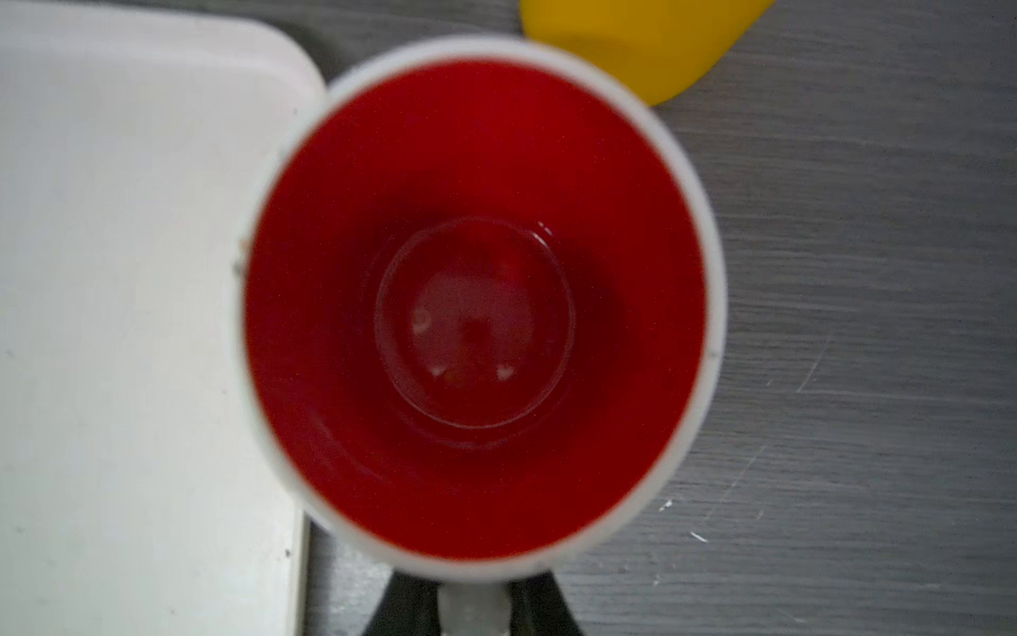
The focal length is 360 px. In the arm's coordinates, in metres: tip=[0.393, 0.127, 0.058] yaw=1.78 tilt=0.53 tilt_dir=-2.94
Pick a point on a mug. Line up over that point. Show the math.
Mug: pixel (482, 292)
Going straight down, the gripper lands at: (492, 524)
Gap right in the image ≈ -0.003 m
Gap up in the image ≈ 0.062 m
Image right, in the arm's axes = (cos(yaw), sin(yaw)) = (cos(1.78), sin(1.78)) = (-0.208, 0.978)
Image up, in the arm's axes = (-sin(yaw), cos(yaw)) = (-0.978, -0.208)
Move = gap right × image right + gap up × image up = -0.003 × (-0.208, 0.978) + 0.062 × (-0.978, -0.208) = (-0.060, -0.016) m
New position = tip + move = (0.393, 0.127) + (-0.060, -0.016) = (0.333, 0.111) m
Length of the move = √((-0.060)² + (-0.016)²) = 0.062 m
Lined up before moving (within 0.02 m)? 0.062 ≥ 0.02, so no
